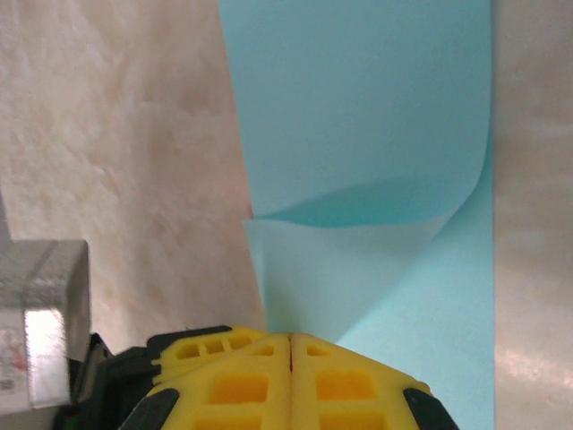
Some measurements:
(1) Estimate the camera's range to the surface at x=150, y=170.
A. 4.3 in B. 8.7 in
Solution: B
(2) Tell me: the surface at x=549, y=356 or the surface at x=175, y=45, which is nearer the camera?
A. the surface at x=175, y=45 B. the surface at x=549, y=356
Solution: B
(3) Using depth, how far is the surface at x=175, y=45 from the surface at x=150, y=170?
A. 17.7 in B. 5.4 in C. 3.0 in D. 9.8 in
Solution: C
